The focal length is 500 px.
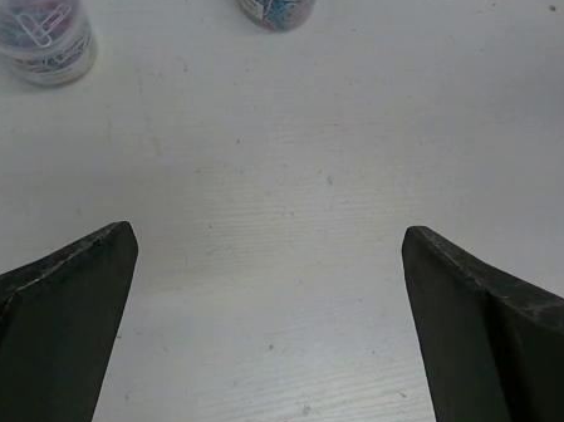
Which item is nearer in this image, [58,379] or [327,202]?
[58,379]

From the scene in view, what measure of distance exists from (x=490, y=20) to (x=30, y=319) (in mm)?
407

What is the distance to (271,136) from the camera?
0.34 m

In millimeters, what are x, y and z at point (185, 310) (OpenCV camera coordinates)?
(-61, 63, 316)

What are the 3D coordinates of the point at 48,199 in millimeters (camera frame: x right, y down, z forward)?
(-147, -8, 311)

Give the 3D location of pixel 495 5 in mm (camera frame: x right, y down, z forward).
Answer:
(176, -169, 393)

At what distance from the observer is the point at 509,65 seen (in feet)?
1.27

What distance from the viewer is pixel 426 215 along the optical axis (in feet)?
1.16

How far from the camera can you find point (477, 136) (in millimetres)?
371

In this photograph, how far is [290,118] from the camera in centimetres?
34.7

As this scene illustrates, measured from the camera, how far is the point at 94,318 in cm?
12.4

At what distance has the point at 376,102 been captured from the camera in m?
0.36

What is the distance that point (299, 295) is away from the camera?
330 mm

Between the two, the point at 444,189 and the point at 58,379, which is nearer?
the point at 58,379

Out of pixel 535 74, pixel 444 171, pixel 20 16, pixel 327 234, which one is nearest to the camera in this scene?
pixel 20 16

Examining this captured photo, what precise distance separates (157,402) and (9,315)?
0.24 metres

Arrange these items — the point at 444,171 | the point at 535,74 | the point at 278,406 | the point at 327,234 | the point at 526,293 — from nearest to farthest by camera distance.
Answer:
1. the point at 526,293
2. the point at 278,406
3. the point at 327,234
4. the point at 444,171
5. the point at 535,74

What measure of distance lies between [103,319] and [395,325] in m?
0.25

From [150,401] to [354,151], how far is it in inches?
8.31

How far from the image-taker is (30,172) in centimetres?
31.1

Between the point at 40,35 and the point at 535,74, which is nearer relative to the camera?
the point at 40,35

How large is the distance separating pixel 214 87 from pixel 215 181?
0.220 feet

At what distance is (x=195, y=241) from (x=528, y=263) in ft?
0.79
